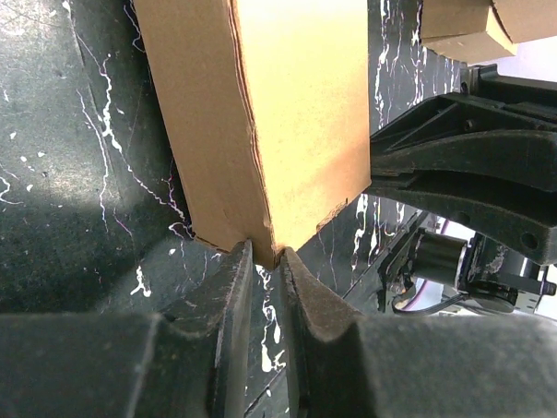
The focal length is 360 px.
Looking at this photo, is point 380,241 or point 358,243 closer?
point 358,243

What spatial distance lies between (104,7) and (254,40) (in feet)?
0.189

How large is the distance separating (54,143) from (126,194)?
0.032m

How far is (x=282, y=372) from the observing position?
271mm

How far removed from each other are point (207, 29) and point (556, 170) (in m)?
0.135

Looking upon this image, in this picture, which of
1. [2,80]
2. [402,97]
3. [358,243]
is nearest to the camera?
[2,80]

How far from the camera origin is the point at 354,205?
0.318 m

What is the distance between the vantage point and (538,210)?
0.157m

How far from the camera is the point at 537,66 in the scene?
548 mm

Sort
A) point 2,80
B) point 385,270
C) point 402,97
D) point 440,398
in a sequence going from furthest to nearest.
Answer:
point 385,270
point 402,97
point 2,80
point 440,398

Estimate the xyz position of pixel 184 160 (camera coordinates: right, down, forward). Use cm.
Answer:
(-3.8, -2.0, 14.4)

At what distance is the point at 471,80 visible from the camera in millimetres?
199

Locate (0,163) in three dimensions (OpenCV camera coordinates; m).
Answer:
(-0.084, -0.014, 0.106)

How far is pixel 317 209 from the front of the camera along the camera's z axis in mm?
157

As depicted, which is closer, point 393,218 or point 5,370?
point 5,370

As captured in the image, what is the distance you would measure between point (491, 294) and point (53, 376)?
1.455 ft

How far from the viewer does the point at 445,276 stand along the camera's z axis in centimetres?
43.7

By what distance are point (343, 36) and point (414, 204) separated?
0.099 metres

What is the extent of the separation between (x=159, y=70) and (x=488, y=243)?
41.4cm

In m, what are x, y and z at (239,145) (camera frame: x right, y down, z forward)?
(-0.013, -0.021, 0.121)

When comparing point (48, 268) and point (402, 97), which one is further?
point (402, 97)

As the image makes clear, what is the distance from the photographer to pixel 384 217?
1.262 ft

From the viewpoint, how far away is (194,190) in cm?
15.1
